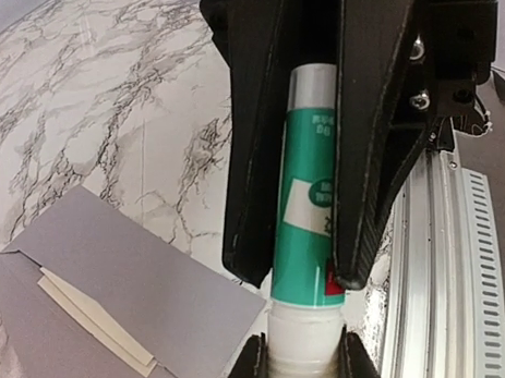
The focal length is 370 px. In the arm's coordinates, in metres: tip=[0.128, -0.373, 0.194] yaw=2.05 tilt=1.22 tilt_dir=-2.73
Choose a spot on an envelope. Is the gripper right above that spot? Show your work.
Envelope: pixel (190, 316)
Going straight down, the gripper lands at: (303, 351)
Offset right in the picture: about -0.057 m
Offset up in the picture: about 0.070 m
Picture right, in the arm's axes = (cos(yaw), sin(yaw)) = (cos(2.05), sin(2.05)) = (-0.461, 0.887)
Picture up, in the arm's axes = (-sin(yaw), cos(yaw)) = (-0.887, -0.461)
Move = offset right * picture right + offset up * picture up = -0.057 * (-0.461, 0.887) + 0.070 * (-0.887, -0.461) = (-0.036, -0.083) m
New position = tip + move = (0.128, -0.373) + (-0.036, -0.083) = (0.092, -0.456) m
Length of the move = sqrt((-0.036)^2 + (-0.083)^2) = 0.090 m
Lined up (within 0.02 m)? 0.090 >= 0.02, so no
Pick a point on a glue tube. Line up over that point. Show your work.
Glue tube: pixel (307, 321)
Going straight down, the gripper lands at: (303, 351)
Offset right in the picture: about -0.003 m
Offset up in the picture: about 0.001 m
Picture right, in the arm's axes = (cos(yaw), sin(yaw)) = (cos(2.05), sin(2.05)) = (-0.461, 0.887)
Picture up, in the arm's axes = (-sin(yaw), cos(yaw)) = (-0.887, -0.461)
Move = offset right * picture right + offset up * picture up = -0.003 * (-0.461, 0.887) + 0.001 * (-0.887, -0.461) = (0.000, -0.003) m
New position = tip + move = (0.128, -0.373) + (0.000, -0.003) = (0.128, -0.376) m
Length of the move = sqrt(0.000^2 + (-0.003)^2) = 0.003 m
Lined up before the move (within 0.02 m)? 0.003 < 0.02, so yes
